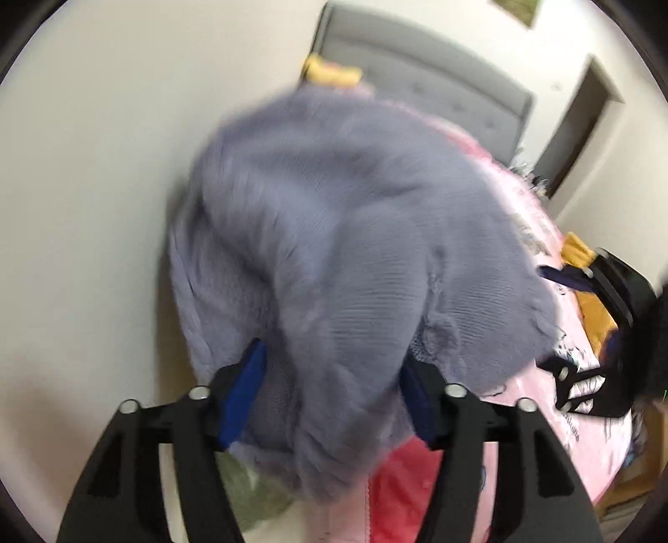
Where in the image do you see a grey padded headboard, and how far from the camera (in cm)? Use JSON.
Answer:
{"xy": [418, 71], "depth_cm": 96.7}

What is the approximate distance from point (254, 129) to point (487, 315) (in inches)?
6.14

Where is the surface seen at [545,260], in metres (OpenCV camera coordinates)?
(0.712, -0.069, 0.630)

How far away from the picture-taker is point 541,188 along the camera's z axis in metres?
1.387

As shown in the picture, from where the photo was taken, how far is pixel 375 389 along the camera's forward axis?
3.47 inches

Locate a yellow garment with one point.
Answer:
[593,301]

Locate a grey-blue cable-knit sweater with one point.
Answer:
(342, 259)

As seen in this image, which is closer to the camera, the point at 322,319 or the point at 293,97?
the point at 322,319

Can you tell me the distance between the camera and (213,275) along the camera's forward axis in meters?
0.121

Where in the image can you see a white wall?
(105, 188)

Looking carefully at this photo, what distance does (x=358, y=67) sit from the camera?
96.1 cm

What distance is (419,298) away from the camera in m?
0.094

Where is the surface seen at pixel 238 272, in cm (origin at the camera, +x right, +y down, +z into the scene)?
(-4.5, -0.4, 11.7)

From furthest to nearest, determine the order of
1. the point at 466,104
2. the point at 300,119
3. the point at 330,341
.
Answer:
the point at 466,104, the point at 300,119, the point at 330,341

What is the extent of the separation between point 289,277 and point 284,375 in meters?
0.045

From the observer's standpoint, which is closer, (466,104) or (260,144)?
(260,144)

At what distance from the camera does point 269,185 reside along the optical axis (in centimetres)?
11.3

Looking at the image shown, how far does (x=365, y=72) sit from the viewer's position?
3.204 ft

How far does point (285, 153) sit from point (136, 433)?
0.134 metres

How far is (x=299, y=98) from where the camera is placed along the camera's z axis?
0.133m

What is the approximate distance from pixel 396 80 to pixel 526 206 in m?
0.906
